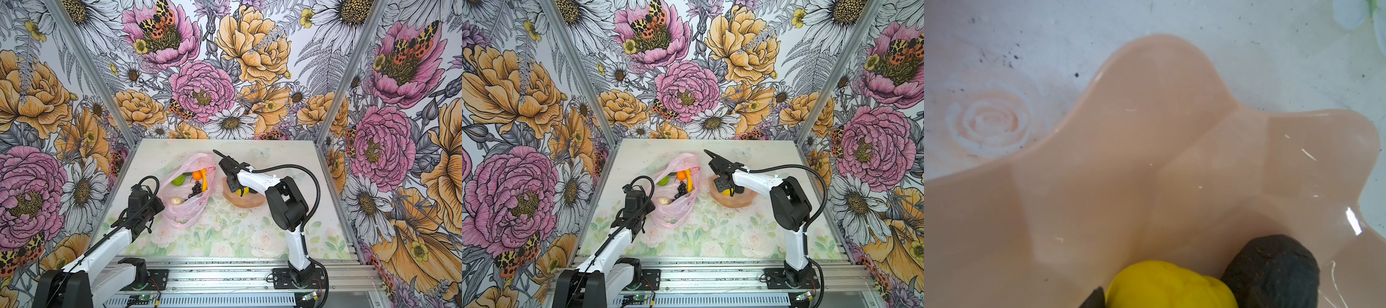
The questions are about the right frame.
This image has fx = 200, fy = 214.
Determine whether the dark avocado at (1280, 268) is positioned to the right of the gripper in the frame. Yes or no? yes
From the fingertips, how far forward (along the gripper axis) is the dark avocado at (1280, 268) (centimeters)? 0.7
